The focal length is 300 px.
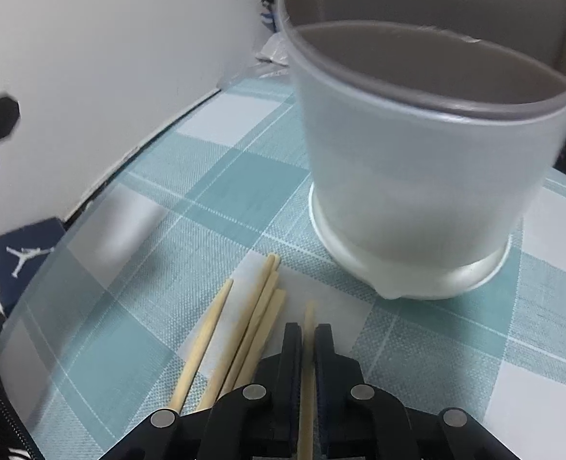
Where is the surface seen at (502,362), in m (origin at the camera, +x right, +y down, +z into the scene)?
(0.102, 0.061, 0.101)

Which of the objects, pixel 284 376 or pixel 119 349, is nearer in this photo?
pixel 284 376

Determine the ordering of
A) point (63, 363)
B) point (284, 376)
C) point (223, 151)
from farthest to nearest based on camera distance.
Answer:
point (223, 151) > point (63, 363) > point (284, 376)

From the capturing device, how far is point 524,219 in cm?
14.6

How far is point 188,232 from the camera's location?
181 millimetres

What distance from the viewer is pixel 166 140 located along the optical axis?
0.25 m

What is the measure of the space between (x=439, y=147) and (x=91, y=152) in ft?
3.34

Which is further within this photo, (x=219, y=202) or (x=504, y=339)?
(x=219, y=202)

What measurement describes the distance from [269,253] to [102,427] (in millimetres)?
138

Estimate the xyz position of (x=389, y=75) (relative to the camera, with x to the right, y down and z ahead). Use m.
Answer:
(0.028, -0.044, 0.072)

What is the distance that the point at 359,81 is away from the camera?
0.06 metres

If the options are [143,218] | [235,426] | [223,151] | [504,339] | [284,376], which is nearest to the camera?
[235,426]

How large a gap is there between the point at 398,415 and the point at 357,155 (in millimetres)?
74

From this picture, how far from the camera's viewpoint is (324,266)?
15.1 centimetres

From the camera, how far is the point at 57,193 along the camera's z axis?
754mm

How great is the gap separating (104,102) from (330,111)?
3.187 feet

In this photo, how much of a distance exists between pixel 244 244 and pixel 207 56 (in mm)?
1066

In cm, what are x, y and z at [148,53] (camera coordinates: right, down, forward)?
(-45.1, -58.5, 78.9)

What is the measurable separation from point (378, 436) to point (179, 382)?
0.10 meters

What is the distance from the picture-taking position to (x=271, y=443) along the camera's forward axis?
6.2cm

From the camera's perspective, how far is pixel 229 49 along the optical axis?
1.01 metres

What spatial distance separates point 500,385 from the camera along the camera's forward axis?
0.10m

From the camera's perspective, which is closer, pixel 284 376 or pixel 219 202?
pixel 284 376
